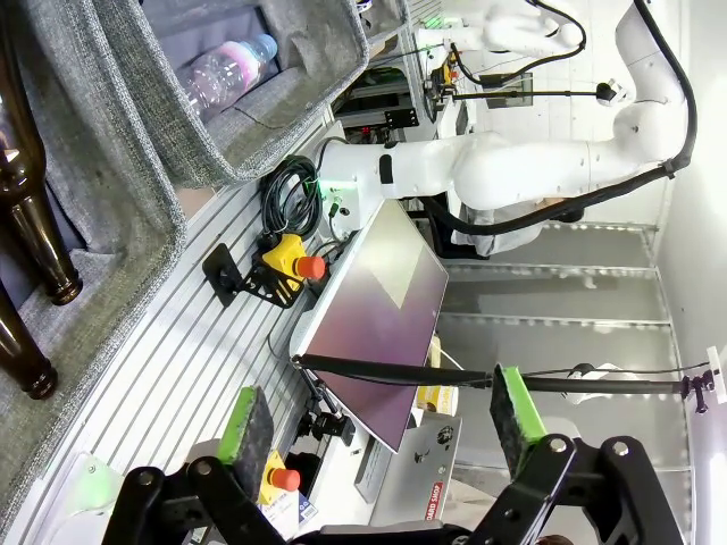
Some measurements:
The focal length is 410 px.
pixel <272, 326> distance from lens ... 28.1 in
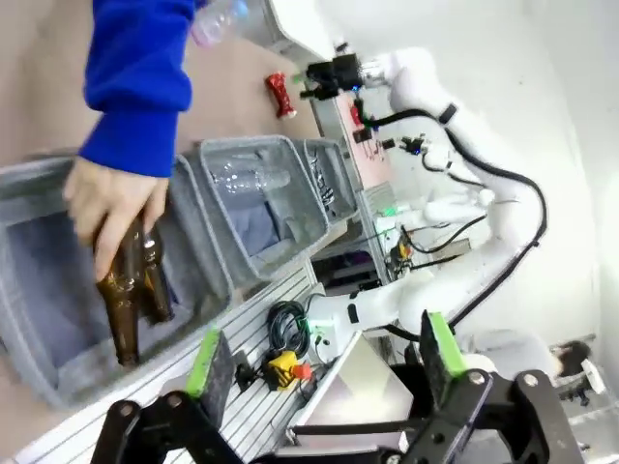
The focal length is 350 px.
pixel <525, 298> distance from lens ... 117.2 in
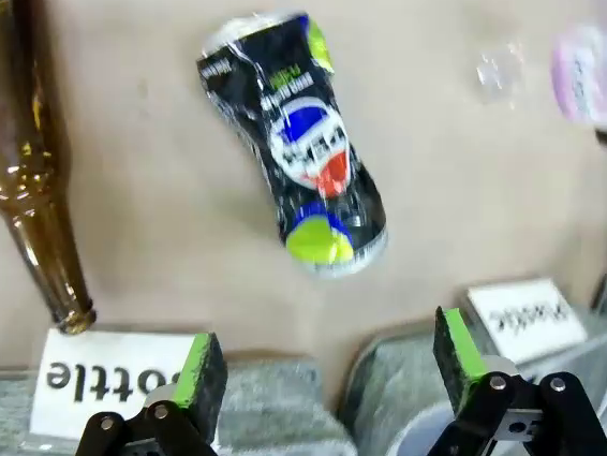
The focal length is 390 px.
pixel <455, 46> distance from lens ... 9.2 in
